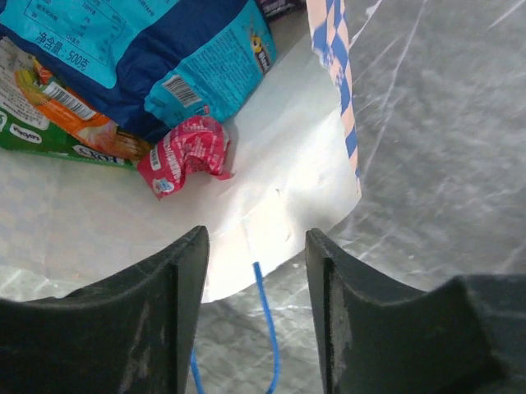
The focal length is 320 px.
To help a person at the camera spot the green packet at <32, 135>, should I tell them it's left or right of the tiny red wrapper at <187, 153>? -> Left
From the camera's view, would pushing the orange packet at <70, 115> on its right side make it slide toward the tiny red wrapper at <187, 153>? -> No
In this frame rotated by 180 degrees, is the green packet at <32, 135> to the right or left of the large blue packet at <140, 49>? -> Right
If the gripper must move away from the orange packet at <70, 115>, should it shift right or left in this view? -> Right
Splitting the photo into two halves along a vertical line through the gripper, is the large blue packet at <140, 49> missing from the left or right part? -> Right
If this photo were flipped upside down, would the orange packet at <70, 115> appear above the large blue packet at <140, 49>? -> Yes
